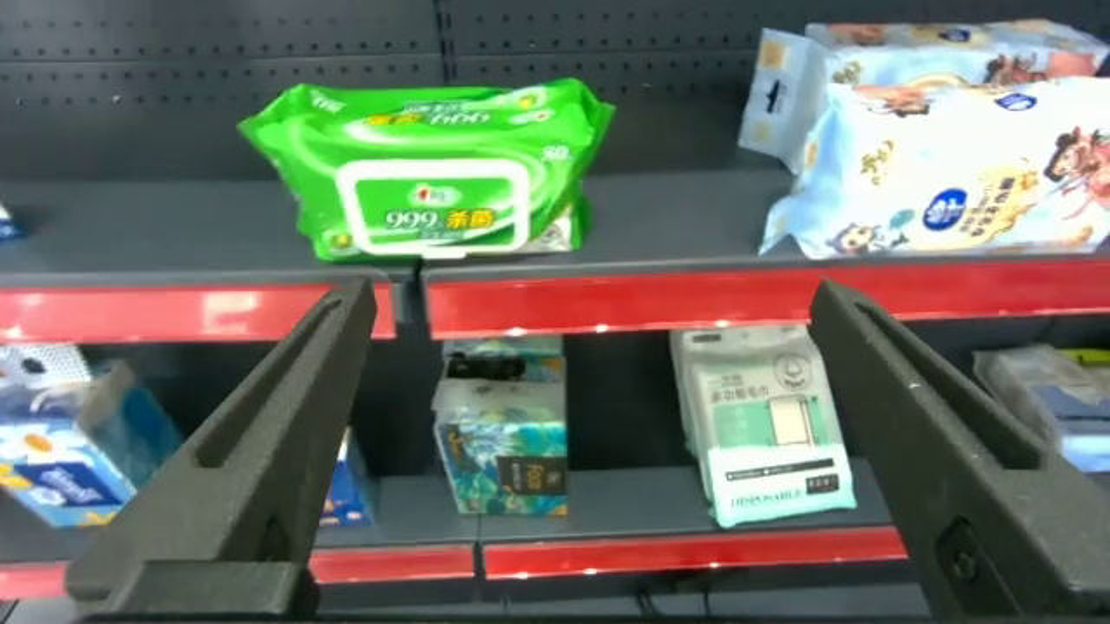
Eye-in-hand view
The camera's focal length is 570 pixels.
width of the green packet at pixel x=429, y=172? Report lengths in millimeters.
Something like 110mm.
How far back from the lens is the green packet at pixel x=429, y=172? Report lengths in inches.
Maybe 13.5in.
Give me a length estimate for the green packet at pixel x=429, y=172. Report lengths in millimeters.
around 189mm
